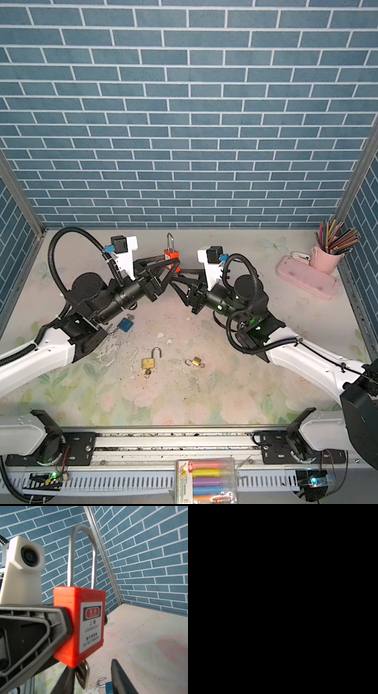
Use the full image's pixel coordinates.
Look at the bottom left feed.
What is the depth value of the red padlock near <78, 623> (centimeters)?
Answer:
6.3 centimeters
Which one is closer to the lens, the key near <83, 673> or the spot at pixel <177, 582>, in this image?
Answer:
the key near <83, 673>
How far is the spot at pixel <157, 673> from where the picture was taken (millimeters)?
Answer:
333 millimeters
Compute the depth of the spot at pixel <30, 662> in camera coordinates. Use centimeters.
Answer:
6.9 centimeters
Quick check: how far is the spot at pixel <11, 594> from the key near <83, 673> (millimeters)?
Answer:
114 millimeters
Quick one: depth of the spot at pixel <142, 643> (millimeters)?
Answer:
452 millimeters
